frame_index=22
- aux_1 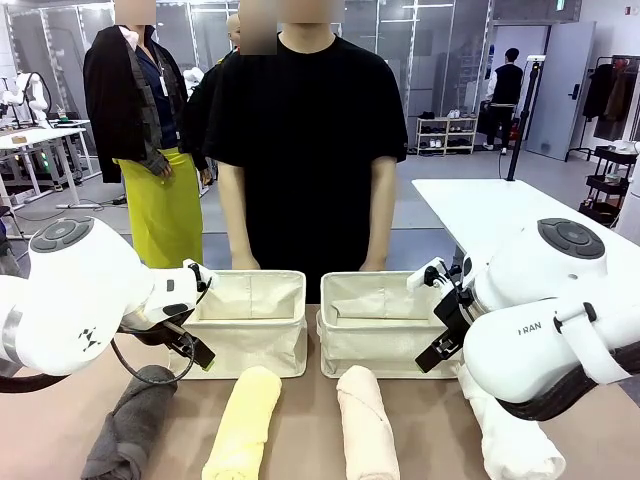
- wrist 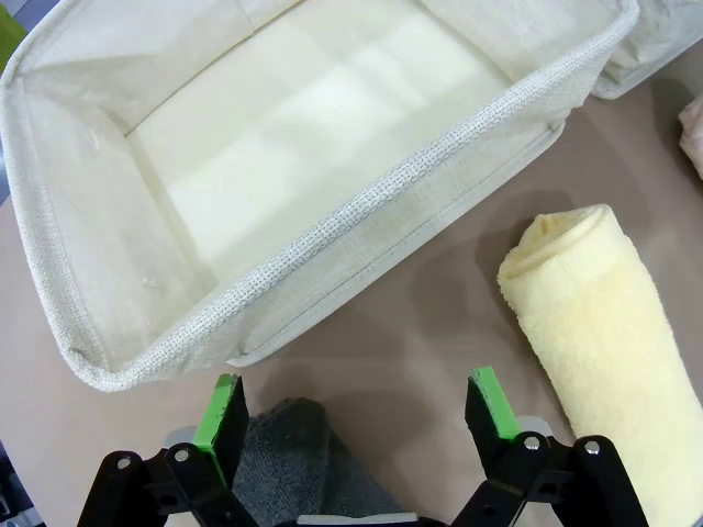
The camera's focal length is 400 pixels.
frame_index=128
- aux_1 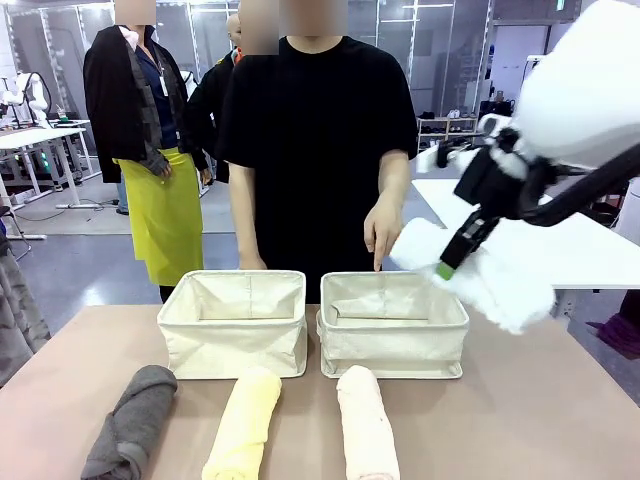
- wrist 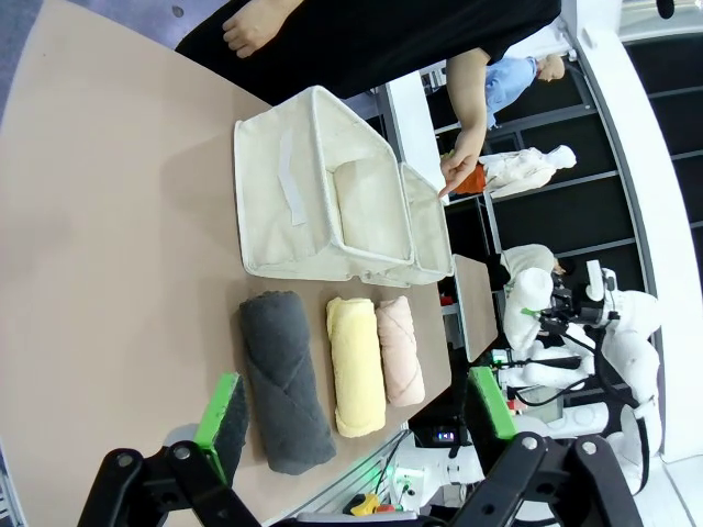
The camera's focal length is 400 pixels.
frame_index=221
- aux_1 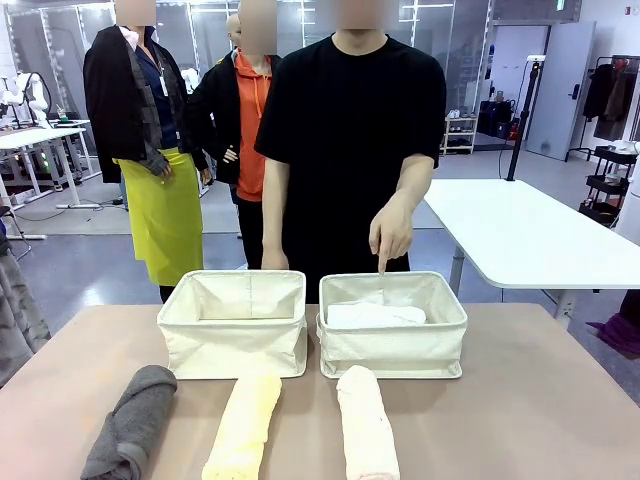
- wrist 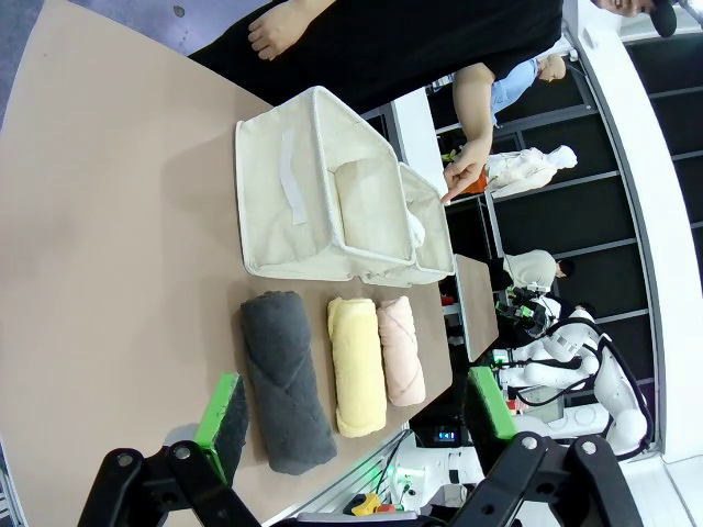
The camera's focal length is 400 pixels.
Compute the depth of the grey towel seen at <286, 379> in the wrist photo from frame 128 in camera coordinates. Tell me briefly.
Somewhere near 42 centimetres.
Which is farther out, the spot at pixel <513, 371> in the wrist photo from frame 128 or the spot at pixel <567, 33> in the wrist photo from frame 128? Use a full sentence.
The more distant is the spot at pixel <567, 33> in the wrist photo from frame 128.
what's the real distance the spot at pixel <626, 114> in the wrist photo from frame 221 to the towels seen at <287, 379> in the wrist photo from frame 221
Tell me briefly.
I get 481 centimetres.
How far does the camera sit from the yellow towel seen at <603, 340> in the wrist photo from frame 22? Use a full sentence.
The camera is 16 centimetres from the yellow towel seen at <603, 340> in the wrist photo from frame 22.
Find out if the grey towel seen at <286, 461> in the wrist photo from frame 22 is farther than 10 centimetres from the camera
yes
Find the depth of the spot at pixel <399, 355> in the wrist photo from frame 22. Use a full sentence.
The spot at pixel <399, 355> in the wrist photo from frame 22 sits about 24 centimetres away.
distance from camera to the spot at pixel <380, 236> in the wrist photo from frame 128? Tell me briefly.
Looks like 69 centimetres.
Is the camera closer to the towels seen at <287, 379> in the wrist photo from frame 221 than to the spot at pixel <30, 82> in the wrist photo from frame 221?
no
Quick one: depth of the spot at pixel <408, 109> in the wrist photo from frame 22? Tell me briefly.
I'd estimate 25 centimetres.
